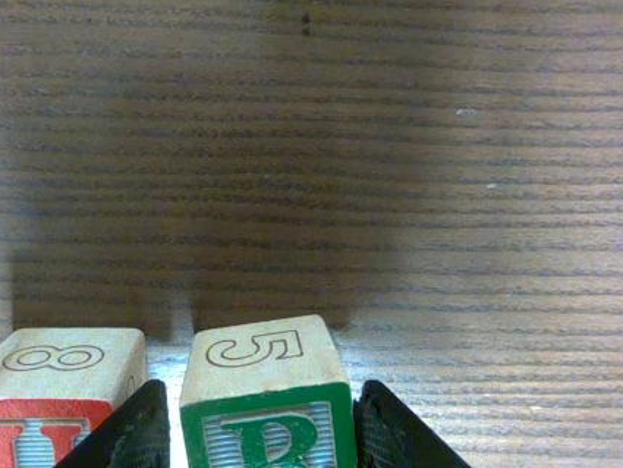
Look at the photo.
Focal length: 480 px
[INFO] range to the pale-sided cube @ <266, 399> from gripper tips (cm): 1.4
